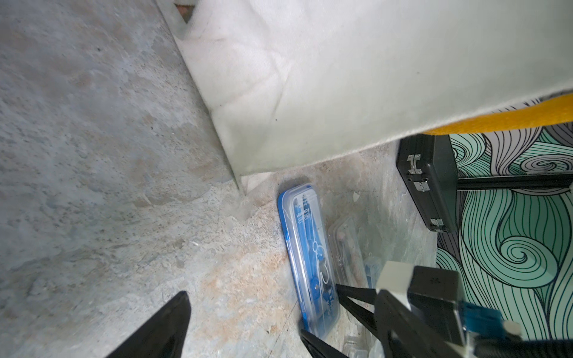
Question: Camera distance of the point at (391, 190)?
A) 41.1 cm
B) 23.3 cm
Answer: A

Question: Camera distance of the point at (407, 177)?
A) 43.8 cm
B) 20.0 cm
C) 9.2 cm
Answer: A

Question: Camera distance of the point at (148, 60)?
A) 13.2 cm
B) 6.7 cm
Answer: A

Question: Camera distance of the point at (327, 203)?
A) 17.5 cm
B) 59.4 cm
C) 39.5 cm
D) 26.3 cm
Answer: D

